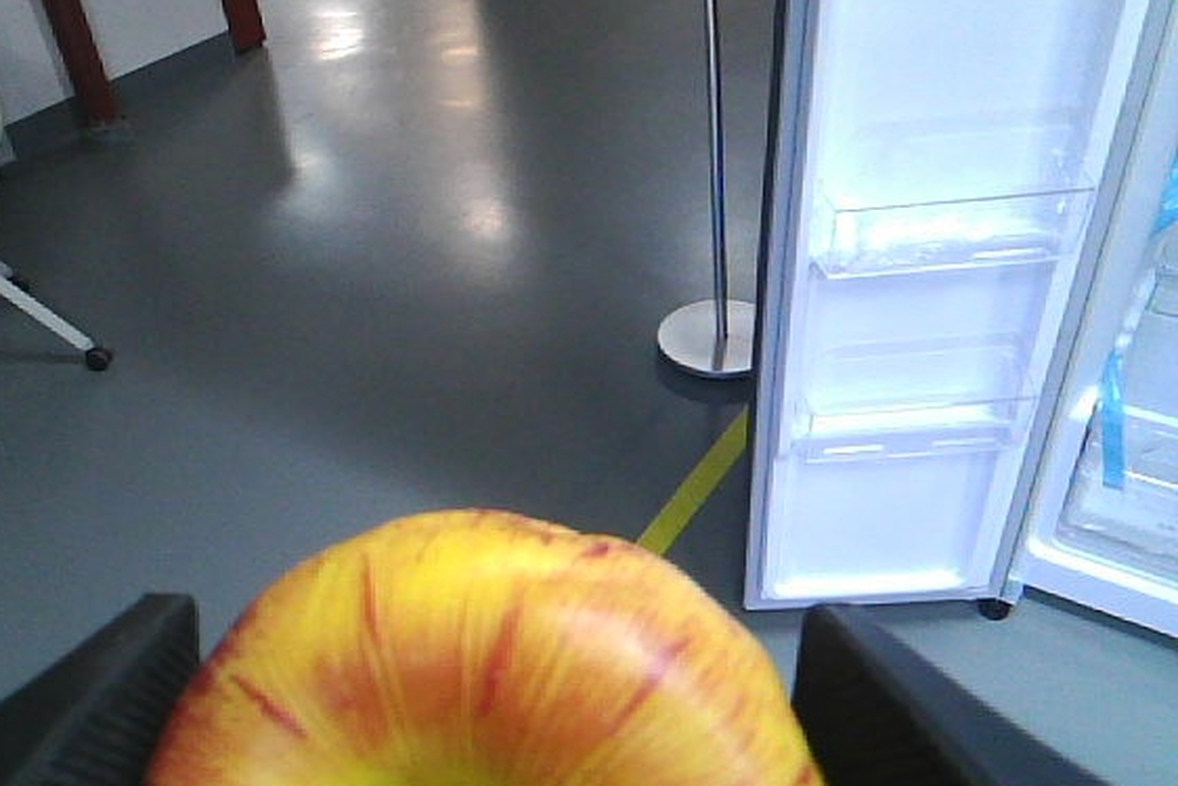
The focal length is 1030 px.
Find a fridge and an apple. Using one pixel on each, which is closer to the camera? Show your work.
Fridge: at (965, 342), depth ≈ 125.0 cm
Apple: at (487, 732), depth ≈ 8.9 cm
Compare the depths: 8.9 < 125.0
Answer: apple
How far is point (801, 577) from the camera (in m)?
1.532
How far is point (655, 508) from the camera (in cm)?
184.0
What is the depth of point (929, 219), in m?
1.137
